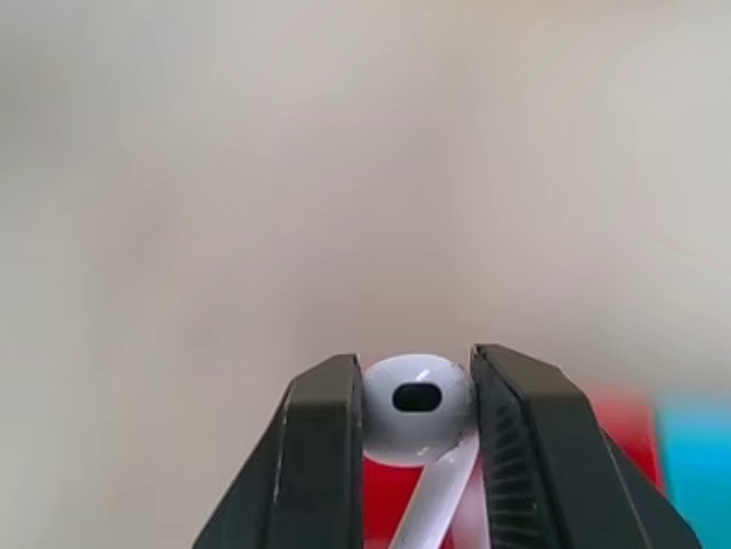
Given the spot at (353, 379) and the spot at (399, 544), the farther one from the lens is the spot at (399, 544).
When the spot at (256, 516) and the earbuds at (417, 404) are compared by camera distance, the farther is the earbuds at (417, 404).
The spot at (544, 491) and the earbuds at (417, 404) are 3 cm apart.
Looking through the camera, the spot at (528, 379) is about 8 cm away.
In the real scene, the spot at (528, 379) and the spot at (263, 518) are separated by 3 cm, point to point.
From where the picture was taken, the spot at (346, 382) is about 8 cm away.
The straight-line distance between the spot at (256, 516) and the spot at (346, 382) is 2 cm.
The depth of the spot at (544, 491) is 6 cm.
